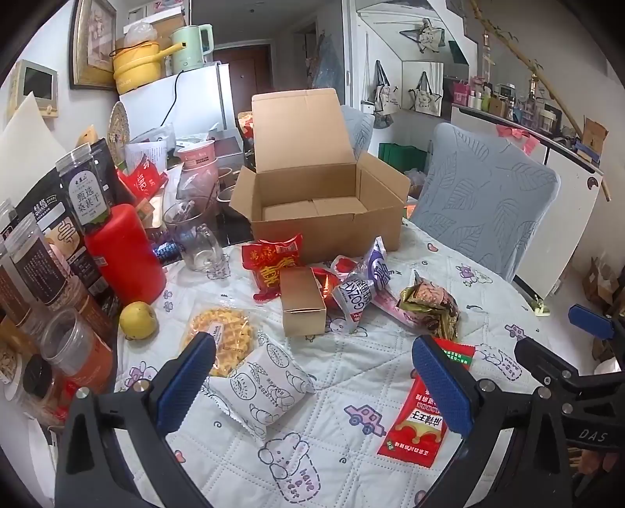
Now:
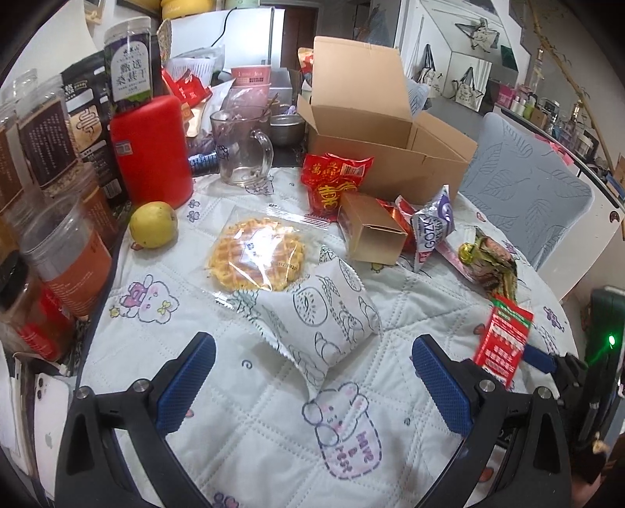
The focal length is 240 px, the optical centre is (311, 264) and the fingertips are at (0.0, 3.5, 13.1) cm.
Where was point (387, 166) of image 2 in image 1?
[320, 233]
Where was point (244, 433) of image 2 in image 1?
[221, 471]
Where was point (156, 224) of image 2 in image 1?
[139, 323]
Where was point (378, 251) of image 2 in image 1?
[306, 327]
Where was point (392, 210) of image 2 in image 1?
[325, 278]
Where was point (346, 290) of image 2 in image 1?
[273, 369]
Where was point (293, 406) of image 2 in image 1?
[252, 451]
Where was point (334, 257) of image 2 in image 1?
[264, 342]
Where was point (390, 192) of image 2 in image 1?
[331, 252]
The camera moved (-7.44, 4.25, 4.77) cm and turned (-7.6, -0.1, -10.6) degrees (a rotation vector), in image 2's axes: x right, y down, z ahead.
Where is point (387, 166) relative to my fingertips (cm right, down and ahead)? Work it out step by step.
Same point in image 1: (320, 233)
Lens distortion: too large to triangulate
Estimated depth ~ 28.3 cm
Right of the camera ~ 9.9 cm
Down from the camera ~ -12.7 cm
From the fingertips = (right, down, depth) - fingertips = (9.9, -12.7, 28.3) - (0.0, 3.5, 13.1) = (9.9, -16.2, 15.2) cm
Is that point where the fingertips would close? no
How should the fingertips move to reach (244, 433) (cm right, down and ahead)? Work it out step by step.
Same point in image 1: (221, 471)
Lens distortion: too large to triangulate
Estimated depth ~ 13.0 cm
Right of the camera ~ -4.6 cm
Down from the camera ~ 11.6 cm
From the fingertips = (right, down, depth) - fingertips = (-4.6, 11.6, 13.0) - (0.0, 3.5, 13.1) = (-4.6, 8.1, -0.1) cm
Is that point where the fingertips would close? no
